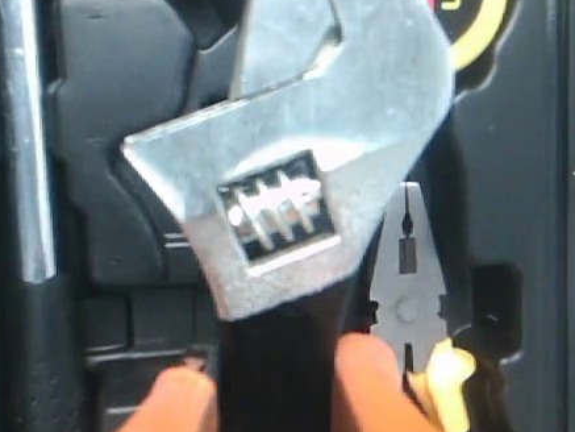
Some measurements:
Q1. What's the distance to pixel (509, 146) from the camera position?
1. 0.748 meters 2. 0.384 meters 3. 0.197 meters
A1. 3. 0.197 meters

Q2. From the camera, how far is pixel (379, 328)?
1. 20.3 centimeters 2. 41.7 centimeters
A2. 1. 20.3 centimeters

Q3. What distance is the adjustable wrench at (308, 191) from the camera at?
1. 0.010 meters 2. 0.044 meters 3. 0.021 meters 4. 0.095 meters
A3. 4. 0.095 meters

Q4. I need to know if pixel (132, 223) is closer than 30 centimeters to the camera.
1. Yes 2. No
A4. 1. Yes

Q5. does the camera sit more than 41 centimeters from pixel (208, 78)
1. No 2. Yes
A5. 1. No

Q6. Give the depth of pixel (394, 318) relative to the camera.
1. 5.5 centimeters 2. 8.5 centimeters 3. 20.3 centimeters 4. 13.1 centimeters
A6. 3. 20.3 centimeters

